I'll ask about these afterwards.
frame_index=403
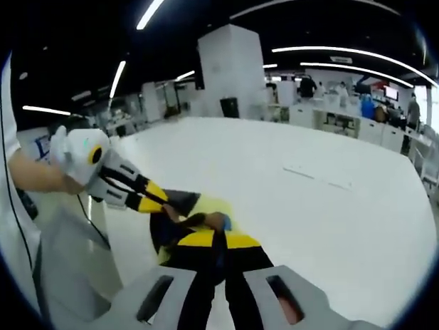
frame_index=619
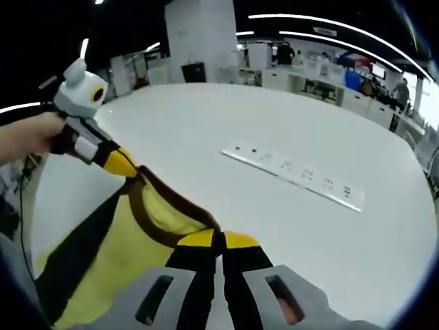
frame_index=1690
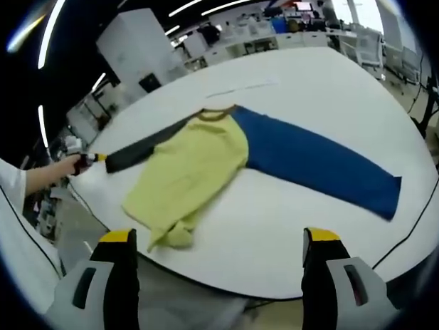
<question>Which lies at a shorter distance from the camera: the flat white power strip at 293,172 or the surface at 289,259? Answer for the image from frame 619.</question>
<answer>the surface at 289,259</answer>
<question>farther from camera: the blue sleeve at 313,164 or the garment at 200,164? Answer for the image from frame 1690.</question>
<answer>the garment</answer>
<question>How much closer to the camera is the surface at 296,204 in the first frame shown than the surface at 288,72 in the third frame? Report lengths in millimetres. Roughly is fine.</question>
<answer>134 mm</answer>
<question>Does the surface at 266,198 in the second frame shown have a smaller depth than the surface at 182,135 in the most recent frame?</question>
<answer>yes</answer>
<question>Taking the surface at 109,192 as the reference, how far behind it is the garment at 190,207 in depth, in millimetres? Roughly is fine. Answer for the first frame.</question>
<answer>roughly 76 mm</answer>
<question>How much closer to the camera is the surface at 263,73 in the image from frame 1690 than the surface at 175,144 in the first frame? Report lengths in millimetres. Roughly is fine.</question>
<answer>391 mm</answer>
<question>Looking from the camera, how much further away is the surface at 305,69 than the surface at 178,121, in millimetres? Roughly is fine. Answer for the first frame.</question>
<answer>roughly 3051 mm</answer>
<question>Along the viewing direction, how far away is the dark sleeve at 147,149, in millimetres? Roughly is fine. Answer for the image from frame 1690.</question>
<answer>roughly 480 mm</answer>
